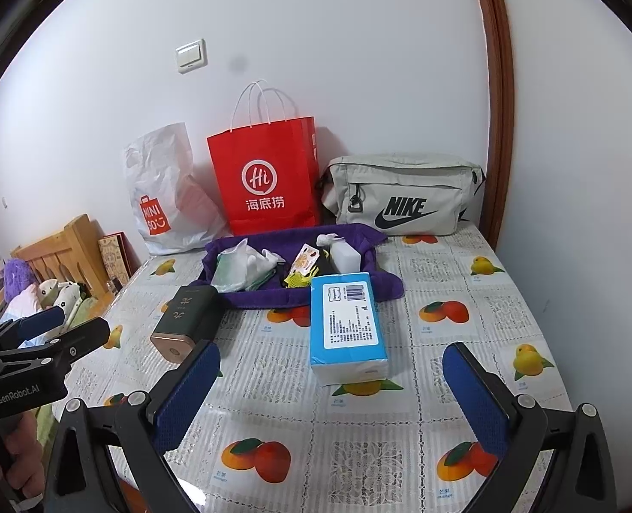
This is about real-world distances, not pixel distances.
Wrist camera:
Measured point to point, pixel 180,308 and pixel 121,236 are 74.0 cm apart.
Looking through the camera, pixel 180,308 is about 37.0 cm away.
In this photo, of pixel 448,334 and pixel 269,317, the one closer to the camera is pixel 448,334.
The vector from pixel 269,317 to pixel 415,58 has a length of 67.4 cm.
Measured point to point, pixel 254,103 and pixel 448,334 are 66.8 cm apart.
